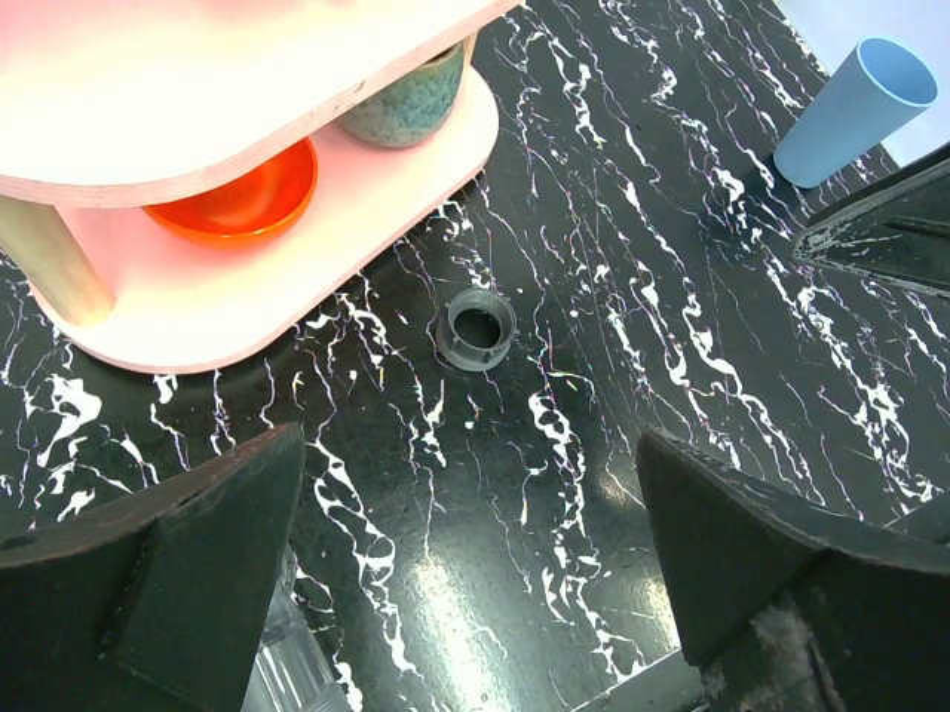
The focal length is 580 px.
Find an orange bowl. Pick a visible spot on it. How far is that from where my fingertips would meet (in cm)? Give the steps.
Where the fingertips would meet: pixel (469, 436), depth: about 14.9 cm
Orange bowl: pixel (259, 206), depth: about 37.5 cm
Forward = object depth - fingertip depth = 37.5 - 14.9 = 22.6 cm
Right of the fingertips: about -14.0 cm
Down from the fingertips: about -12.0 cm
Distance = sqrt(forward^2 + right^2 + down^2) = sqrt(22.6^2 + (-14.0)^2 + (-12.0)^2) = 29.2 cm
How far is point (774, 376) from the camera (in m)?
0.509
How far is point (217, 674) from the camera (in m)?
0.100
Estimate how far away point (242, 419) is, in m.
0.382
